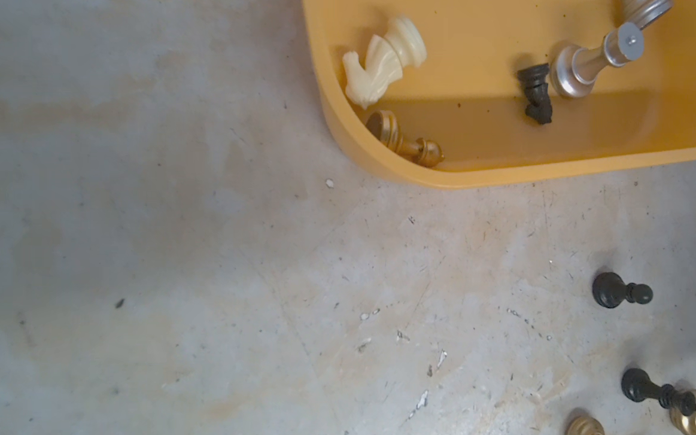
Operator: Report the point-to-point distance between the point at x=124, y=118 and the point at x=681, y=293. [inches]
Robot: 13.2 inches
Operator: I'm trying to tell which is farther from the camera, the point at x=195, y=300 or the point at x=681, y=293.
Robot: the point at x=681, y=293
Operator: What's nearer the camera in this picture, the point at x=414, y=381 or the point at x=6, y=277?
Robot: the point at x=6, y=277
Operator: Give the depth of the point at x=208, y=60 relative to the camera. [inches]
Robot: 7.5 inches
